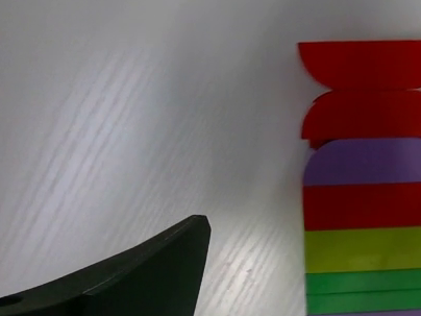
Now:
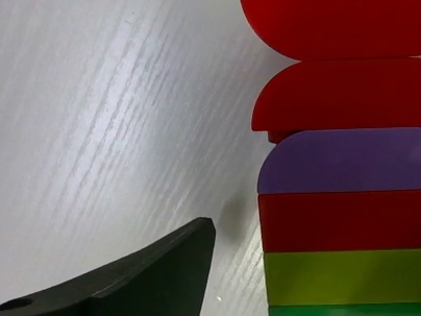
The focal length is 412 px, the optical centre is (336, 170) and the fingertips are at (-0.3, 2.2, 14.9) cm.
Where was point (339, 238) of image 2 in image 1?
[360, 219]
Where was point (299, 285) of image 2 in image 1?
[329, 256]
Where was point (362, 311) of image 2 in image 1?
[375, 276]
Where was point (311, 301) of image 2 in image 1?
[337, 269]
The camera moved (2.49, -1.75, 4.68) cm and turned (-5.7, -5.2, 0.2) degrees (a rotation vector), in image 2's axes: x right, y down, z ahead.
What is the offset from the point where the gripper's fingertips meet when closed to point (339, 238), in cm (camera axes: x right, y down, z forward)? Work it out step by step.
Match in image 1: (360, 219)
Lens distortion: small
With the camera's turn undone = (360, 219) rotated by (5.7, 5.2, -0.2) degrees = (398, 178)
Shift in y = 178 − 238 = -60 px
Pixels from centre = 178 − 170 = 8 px
Depth = (focal length × move down − pixels from centre × move ahead) / shift = (412 × (-1.75) − 8 × 4.68) / (-60) = (-721 − 37.44) / (-60) = -758.44 / (-60) = 12.6 cm
Right of the camera = (x − centre x) × depth / focal length = (339 − 336) × 12.6 / 412 = 0.1 cm
Down from the camera = (y − centre y) × depth / focal length = (238 − 170) × 12.6 / 412 = 2.1 cm
Offset = (right, down, depth) − fingertips = (0.1, 2.1, 12.6) − (-0.3, 2.2, 14.9) = (0.4, -0.1, -2.3) cm
Would the fingertips close on that exact spot? maybe
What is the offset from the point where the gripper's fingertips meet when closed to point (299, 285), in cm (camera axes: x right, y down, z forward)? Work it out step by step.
Match in image 1: (329, 256)
Lens distortion: small
With the camera's turn undone = (329, 256) rotated by (5.7, 5.2, -0.2) degrees = (367, 214)
Shift in y = 214 − 285 = -71 px
Pixels from centre = 214 − 170 = 44 px
Depth = (focal length × move down − pixels from centre × move ahead) / shift = (412 × (-1.75) − 44 × 4.68) / (-71) = (-721 − 205.92) / (-71) = -926.92 / (-71) = 13.1 cm
Right of the camera = (x − centre x) × depth / focal length = (299 − 336) × 13.1 / 412 = -1.2 cm
Down from the camera = (y − centre y) × depth / focal length = (285 − 170) × 13.1 / 412 = 3.7 cm
Offset = (right, down, depth) − fingertips = (-1.2, 3.7, 13.1) − (-0.3, 2.2, 14.9) = (-0.9, 1.5, -1.8) cm
Would the fingertips close on that exact spot? yes
